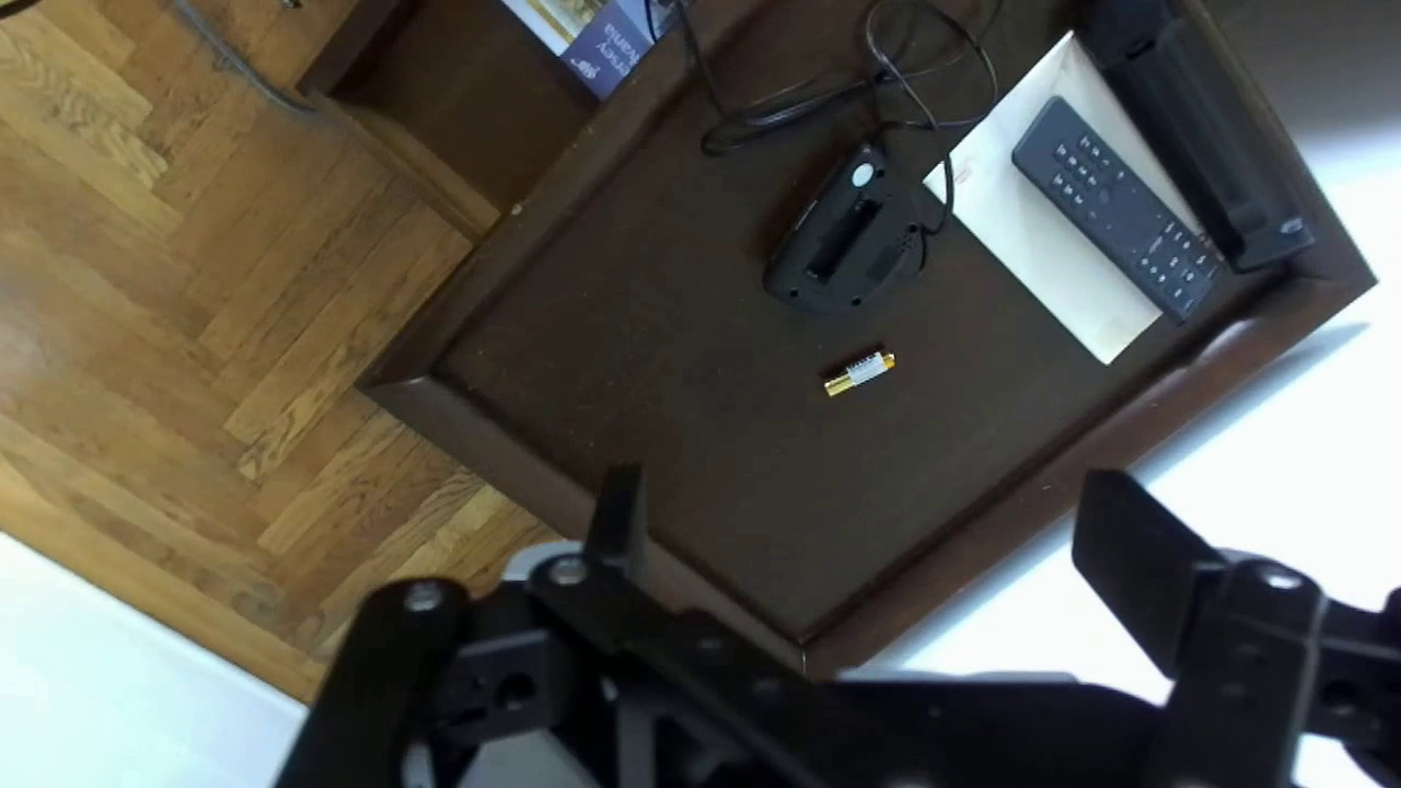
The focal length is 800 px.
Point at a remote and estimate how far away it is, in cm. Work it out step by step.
Position in the image: (1107, 200)
Opposite edges: (1089, 239), (1144, 183)
Apparent size = sqrt((1144 - 1089)^2 + (239 - 183)^2) = 78 px
Actual size: about 4.6 cm
Depth = focal length * actual size / apparent size = 800 * 4.6 / 78 = 47.2 cm
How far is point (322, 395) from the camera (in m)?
1.32
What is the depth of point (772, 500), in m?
0.60
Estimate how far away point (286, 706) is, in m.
1.59
